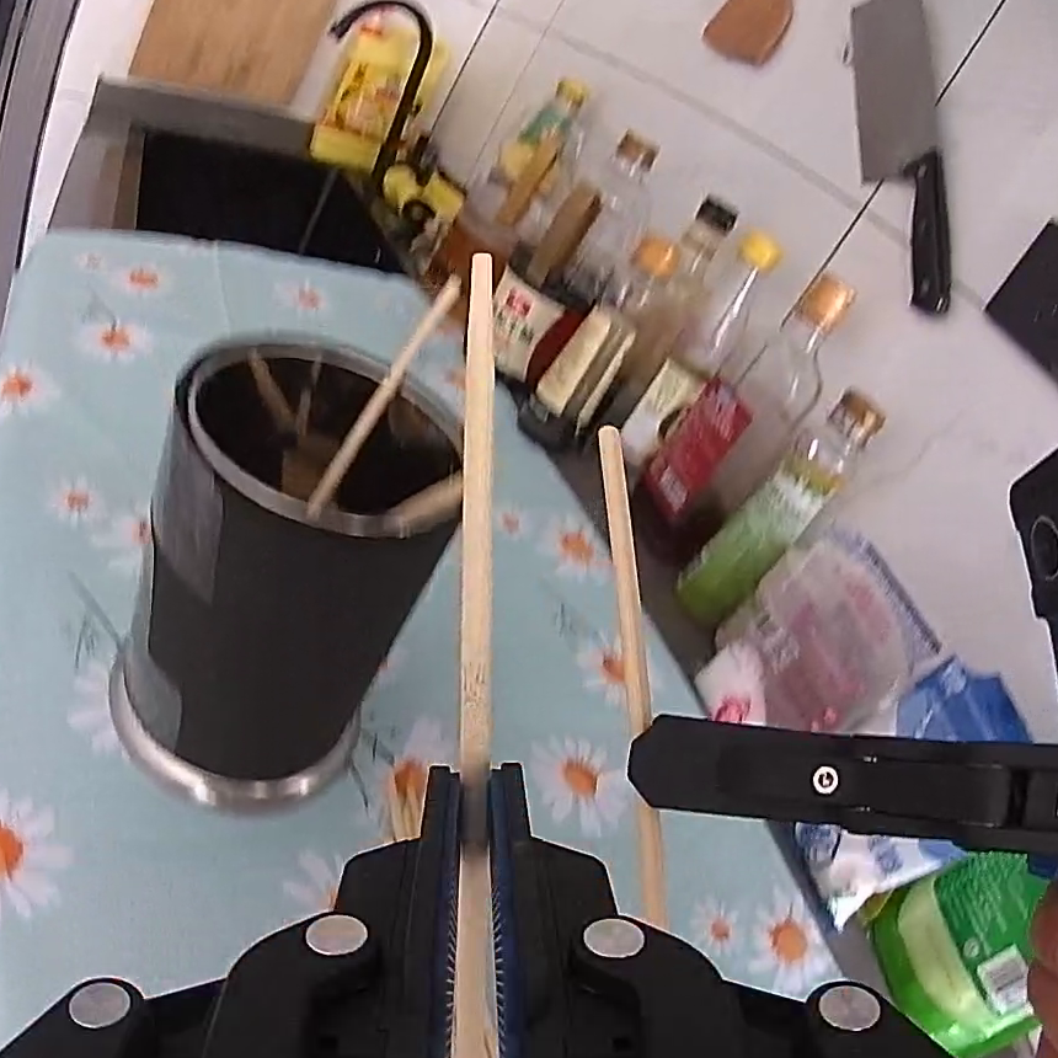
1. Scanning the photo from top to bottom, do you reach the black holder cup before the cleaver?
no
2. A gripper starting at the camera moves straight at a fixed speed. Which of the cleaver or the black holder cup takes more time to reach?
the cleaver
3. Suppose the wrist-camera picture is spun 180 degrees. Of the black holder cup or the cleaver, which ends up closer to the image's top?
the black holder cup
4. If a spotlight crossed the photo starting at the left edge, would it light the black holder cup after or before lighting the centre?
before
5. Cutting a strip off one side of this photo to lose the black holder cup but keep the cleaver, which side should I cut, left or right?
left
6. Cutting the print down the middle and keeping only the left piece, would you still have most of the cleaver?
no
